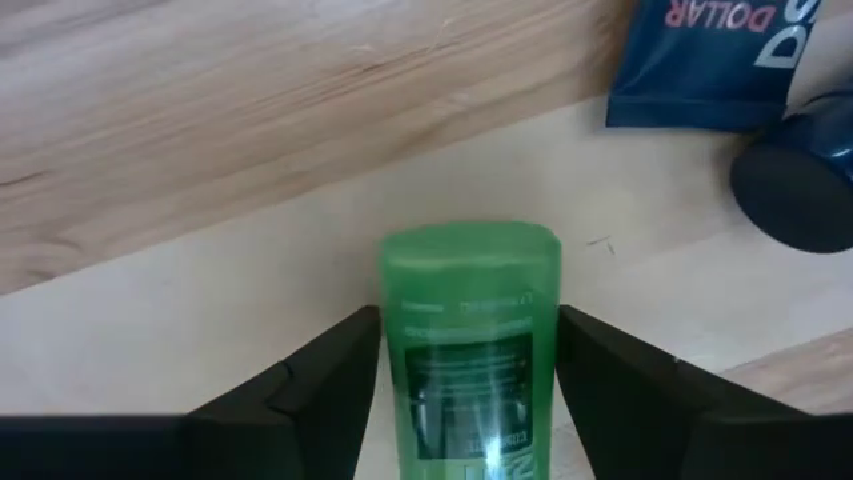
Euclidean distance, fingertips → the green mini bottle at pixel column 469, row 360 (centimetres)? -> 2.6 cm
